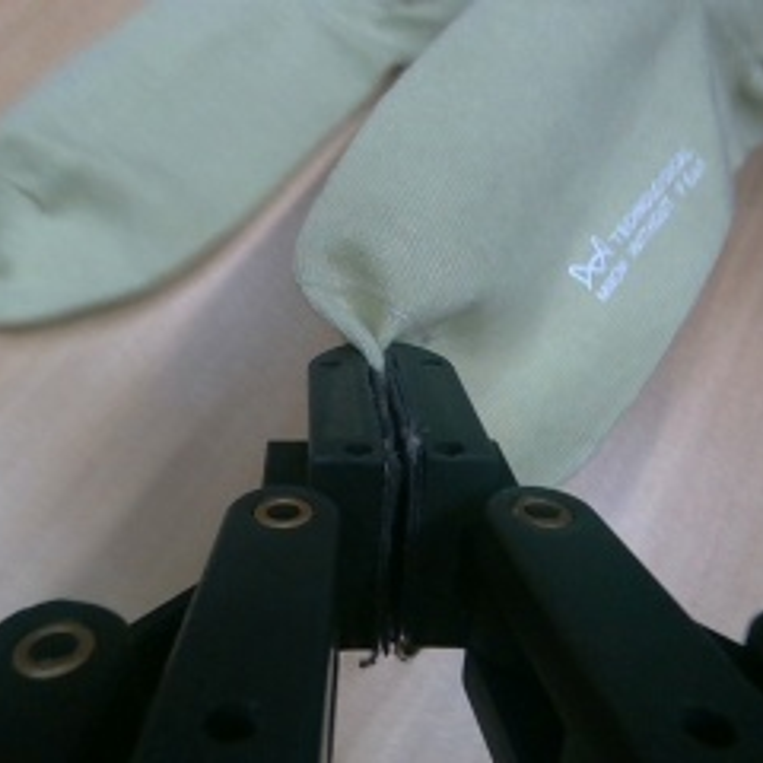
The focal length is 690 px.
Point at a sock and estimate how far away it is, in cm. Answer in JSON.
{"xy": [513, 240], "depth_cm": 12.0}
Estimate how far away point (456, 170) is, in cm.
11.9
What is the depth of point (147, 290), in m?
0.181
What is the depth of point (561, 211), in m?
0.130
